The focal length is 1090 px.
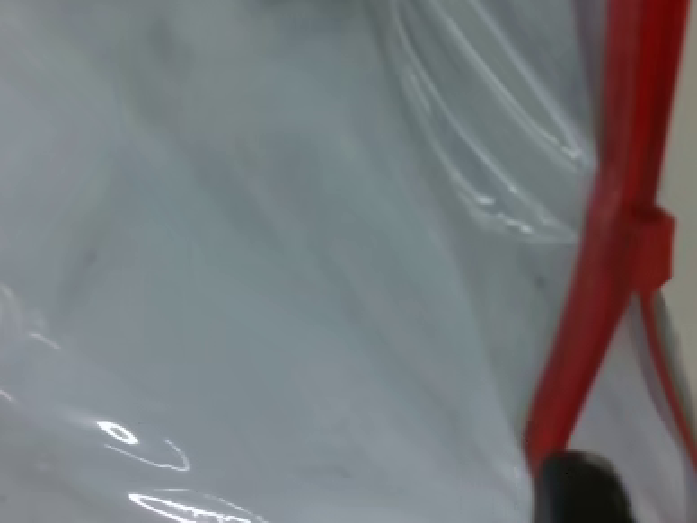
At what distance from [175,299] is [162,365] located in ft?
0.061

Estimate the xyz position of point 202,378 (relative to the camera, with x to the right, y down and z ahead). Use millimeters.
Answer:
(-40, 32, 298)

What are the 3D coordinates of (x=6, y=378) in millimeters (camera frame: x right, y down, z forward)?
(-97, 33, 310)

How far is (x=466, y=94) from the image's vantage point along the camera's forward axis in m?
0.275

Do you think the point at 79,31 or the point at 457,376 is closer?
the point at 457,376

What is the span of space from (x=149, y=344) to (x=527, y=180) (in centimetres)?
11.3

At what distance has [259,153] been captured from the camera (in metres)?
0.298

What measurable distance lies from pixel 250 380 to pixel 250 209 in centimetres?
4.7

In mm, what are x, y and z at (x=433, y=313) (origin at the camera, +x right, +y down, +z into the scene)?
(22, 13, 278)

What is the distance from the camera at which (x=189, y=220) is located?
1.005 feet

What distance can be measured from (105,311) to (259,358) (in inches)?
1.90

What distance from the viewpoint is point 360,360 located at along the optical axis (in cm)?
28.2

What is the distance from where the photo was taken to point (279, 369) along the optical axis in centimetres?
29.0

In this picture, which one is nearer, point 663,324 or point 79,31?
point 663,324

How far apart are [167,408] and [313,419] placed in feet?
0.141

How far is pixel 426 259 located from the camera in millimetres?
279

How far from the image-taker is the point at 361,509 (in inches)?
10.92

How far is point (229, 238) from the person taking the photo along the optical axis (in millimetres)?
302

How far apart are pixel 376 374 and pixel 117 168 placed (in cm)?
9.8

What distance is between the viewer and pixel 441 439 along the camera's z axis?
10.84 inches
